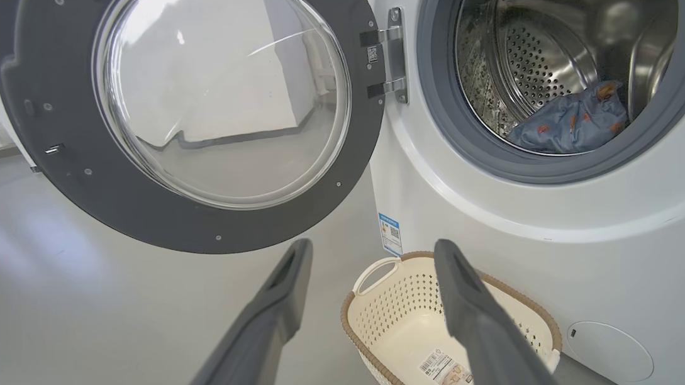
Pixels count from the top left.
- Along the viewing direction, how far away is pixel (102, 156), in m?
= 0.346
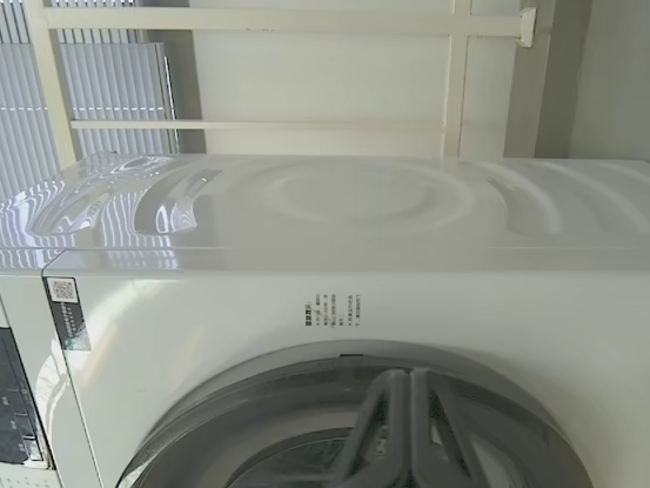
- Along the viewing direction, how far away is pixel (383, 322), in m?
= 0.446
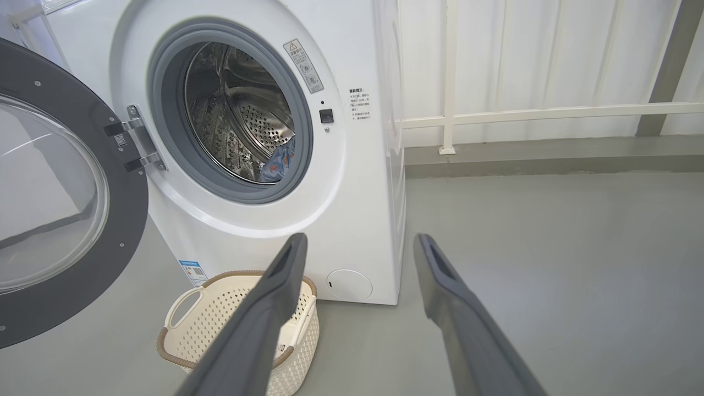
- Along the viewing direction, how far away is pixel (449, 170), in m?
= 1.139
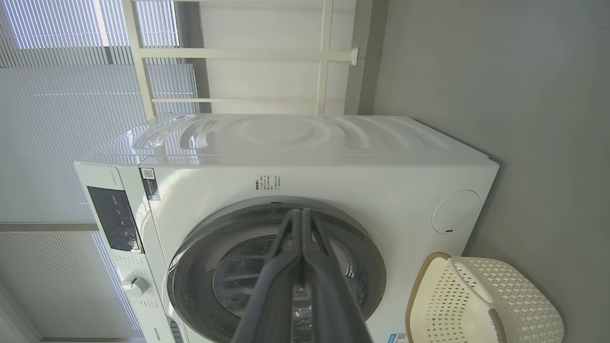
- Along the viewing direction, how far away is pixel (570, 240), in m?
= 0.383
